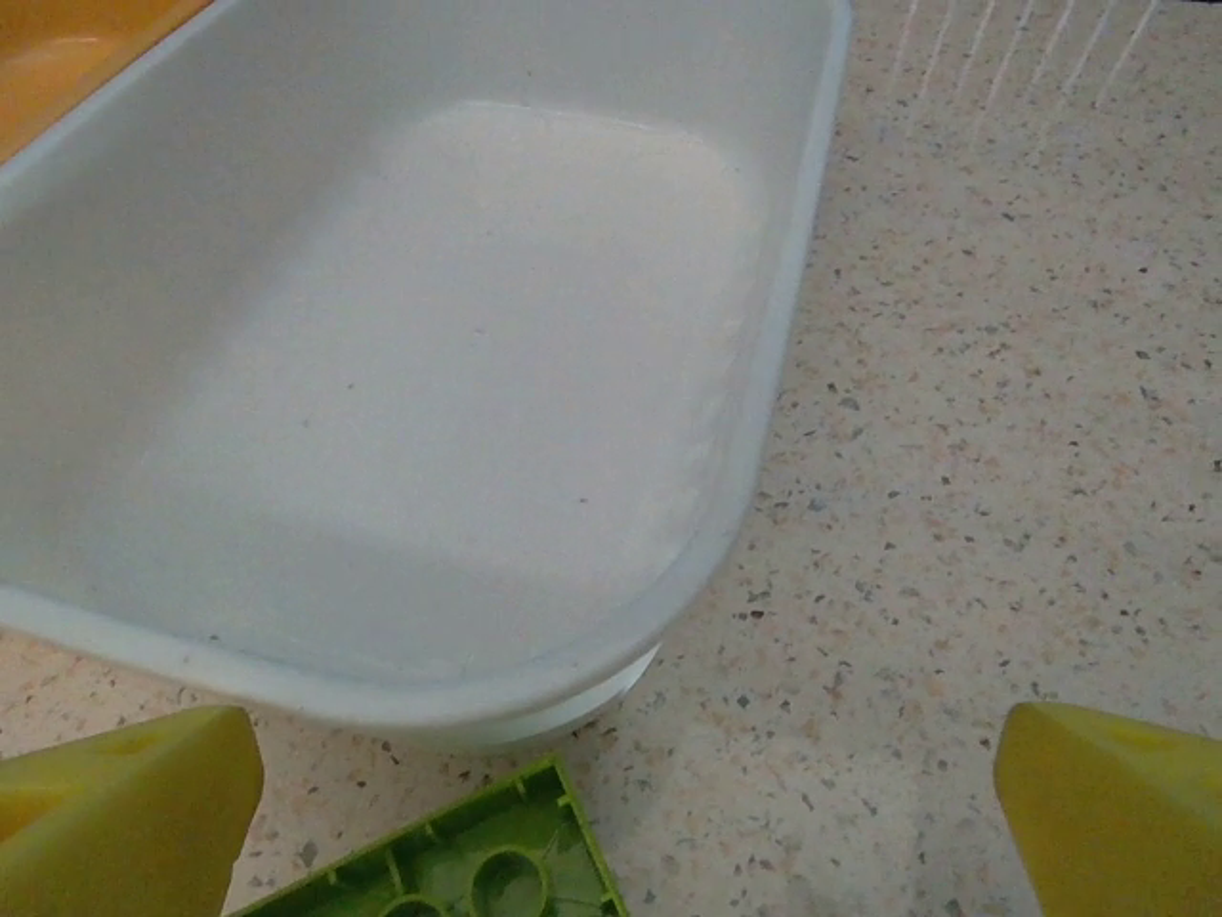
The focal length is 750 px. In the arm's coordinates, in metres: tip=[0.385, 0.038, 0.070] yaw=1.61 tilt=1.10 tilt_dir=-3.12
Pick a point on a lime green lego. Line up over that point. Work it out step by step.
Lime green lego: at (468, 862)
Going straight down, the gripper lands at: (617, 838)
Offset right in the image ≈ -0.026 m
Offset up in the image ≈ -0.006 m
Image right, in the arm's axes = (cos(yaw), sin(yaw)) = (cos(1.61), sin(1.61)) = (-0.039, 0.999)
Image up, in the arm's axes = (-sin(yaw), cos(yaw)) = (-0.999, -0.039)
Move = offset right · image right + offset up · image up = -0.026 · (-0.039, 0.999) + (-0.006) · (-0.999, -0.039) = (0.007, -0.026) m
New position = tip + move = (0.385, 0.038) + (0.007, -0.026) = (0.392, 0.012) m
Length of the move = √(0.007² + (-0.026)²) = 0.027 m
Lined up to begin with (within 0.02 m)? 0.027 ≥ 0.02, so no
